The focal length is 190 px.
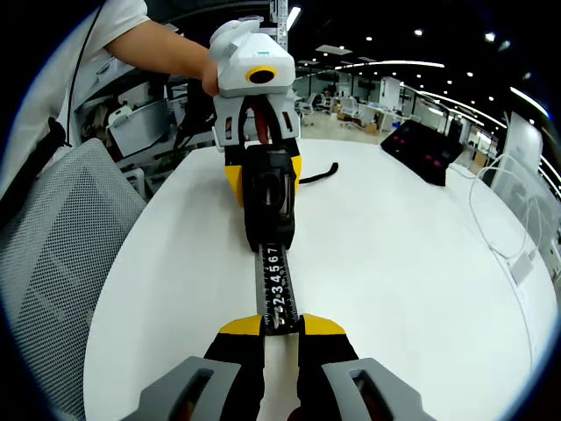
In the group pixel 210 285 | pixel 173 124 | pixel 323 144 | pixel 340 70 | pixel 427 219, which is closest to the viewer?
pixel 210 285

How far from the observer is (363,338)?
11.1 centimetres

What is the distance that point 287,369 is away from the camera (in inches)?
3.80

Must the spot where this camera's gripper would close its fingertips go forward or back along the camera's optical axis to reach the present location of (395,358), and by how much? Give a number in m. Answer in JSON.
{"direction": "back", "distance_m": 0.032}

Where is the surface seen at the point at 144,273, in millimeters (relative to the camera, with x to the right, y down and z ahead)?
(-145, 52, 149)

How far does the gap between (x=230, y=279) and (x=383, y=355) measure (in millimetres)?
142

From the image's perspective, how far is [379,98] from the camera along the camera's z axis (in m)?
3.868

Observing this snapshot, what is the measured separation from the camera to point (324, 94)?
4.347m

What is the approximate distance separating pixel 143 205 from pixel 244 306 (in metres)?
0.257

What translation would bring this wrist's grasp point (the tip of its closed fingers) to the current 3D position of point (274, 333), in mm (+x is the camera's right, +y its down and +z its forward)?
(-10, 12, -17)

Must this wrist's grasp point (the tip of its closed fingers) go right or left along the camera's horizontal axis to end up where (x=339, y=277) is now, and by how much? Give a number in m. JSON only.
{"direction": "right", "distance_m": 0.046}

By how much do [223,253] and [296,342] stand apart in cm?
10.8

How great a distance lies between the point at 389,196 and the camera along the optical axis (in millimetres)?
260

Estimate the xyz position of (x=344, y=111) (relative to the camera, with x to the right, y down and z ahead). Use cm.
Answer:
(146.7, -265.8, 368.4)

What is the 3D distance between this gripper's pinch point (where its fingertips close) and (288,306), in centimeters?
0.8

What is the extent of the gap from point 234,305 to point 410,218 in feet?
0.799

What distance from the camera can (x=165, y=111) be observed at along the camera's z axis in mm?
886

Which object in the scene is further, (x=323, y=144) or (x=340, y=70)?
(x=340, y=70)

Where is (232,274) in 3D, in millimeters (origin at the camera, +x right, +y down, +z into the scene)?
(-45, 46, 156)

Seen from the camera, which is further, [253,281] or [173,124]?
[173,124]

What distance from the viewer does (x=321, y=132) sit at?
116.13 inches

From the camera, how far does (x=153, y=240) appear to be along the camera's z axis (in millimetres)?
184

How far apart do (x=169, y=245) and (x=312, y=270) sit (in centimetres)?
15.6

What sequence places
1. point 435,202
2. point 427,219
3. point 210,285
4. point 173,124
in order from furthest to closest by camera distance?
point 173,124 → point 435,202 → point 427,219 → point 210,285

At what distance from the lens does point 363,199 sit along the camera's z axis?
24.9cm

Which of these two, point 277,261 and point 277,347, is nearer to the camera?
point 277,347

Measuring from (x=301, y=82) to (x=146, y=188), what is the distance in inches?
208.09
